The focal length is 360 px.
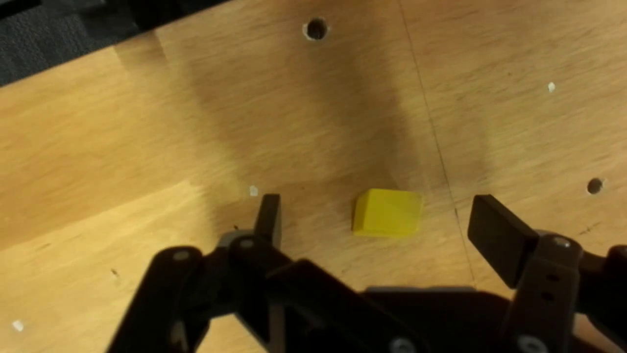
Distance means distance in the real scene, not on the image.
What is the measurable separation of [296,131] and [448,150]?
79 mm

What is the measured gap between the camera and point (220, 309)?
114 mm

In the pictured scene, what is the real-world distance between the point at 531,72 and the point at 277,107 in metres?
0.13

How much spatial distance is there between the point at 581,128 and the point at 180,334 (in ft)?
0.70

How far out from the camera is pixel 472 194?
0.637 feet

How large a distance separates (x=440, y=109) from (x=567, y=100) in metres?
0.07

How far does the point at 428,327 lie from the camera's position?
8.3 centimetres

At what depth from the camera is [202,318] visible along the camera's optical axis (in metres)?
0.11

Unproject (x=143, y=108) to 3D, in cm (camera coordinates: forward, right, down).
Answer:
(16.6, -7.9, -3.2)

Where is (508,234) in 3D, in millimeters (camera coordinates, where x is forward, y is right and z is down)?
(132, 71, 21)

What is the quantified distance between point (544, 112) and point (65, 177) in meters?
0.24

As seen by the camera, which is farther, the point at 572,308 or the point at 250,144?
the point at 250,144

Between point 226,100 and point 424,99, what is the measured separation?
9.7 cm

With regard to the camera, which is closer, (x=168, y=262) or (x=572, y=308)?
(x=572, y=308)

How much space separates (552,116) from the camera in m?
0.19

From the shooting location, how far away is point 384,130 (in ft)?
0.59

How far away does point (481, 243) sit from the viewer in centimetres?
15.2

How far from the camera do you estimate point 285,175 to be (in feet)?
0.59

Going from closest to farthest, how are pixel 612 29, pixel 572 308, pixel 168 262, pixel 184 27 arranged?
pixel 572 308
pixel 168 262
pixel 184 27
pixel 612 29

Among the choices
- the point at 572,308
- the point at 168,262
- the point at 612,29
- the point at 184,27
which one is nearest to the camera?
the point at 572,308

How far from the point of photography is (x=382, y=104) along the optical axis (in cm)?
17.7

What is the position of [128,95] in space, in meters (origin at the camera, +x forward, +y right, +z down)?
(0.164, -0.085, -0.038)
